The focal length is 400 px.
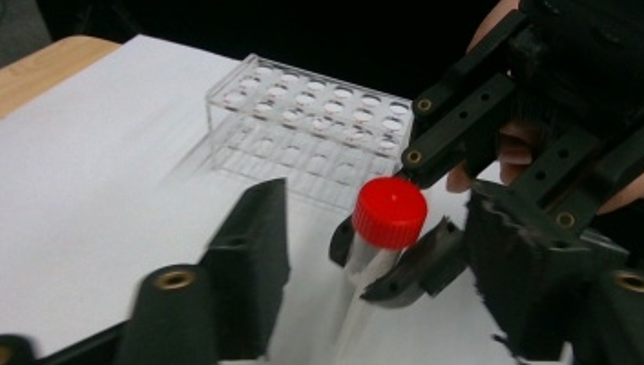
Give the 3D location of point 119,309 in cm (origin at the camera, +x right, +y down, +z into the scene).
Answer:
(-12.6, 7.9, 25.0)

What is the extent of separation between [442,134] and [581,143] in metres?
0.046

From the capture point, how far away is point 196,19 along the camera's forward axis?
47.38 inches

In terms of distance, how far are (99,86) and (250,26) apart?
2.461ft

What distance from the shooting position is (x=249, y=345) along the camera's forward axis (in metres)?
0.081

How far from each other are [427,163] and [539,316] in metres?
0.082

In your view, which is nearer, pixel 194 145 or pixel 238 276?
pixel 238 276

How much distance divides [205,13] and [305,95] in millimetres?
988

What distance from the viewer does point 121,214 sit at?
11.98 inches

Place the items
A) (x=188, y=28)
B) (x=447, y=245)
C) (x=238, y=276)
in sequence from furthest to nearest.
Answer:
(x=188, y=28)
(x=447, y=245)
(x=238, y=276)

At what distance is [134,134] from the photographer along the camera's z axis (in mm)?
374

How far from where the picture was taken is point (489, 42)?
0.507ft

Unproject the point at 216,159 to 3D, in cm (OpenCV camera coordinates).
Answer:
(-9.3, -2.0, 35.7)

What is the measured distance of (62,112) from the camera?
386mm

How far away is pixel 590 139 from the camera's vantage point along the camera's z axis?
4.93 inches

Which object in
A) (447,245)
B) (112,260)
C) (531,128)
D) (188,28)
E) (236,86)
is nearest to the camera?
(447,245)

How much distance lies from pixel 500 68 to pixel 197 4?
46.64 inches

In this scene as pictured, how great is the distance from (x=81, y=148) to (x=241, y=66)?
0.158 m

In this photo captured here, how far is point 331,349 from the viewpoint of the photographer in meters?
0.242

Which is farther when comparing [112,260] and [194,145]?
[194,145]

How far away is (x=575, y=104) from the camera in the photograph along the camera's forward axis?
13.2 centimetres

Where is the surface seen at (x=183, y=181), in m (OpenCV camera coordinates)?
(-0.115, 0.000, 0.335)

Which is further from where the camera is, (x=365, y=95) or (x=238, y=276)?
(x=365, y=95)
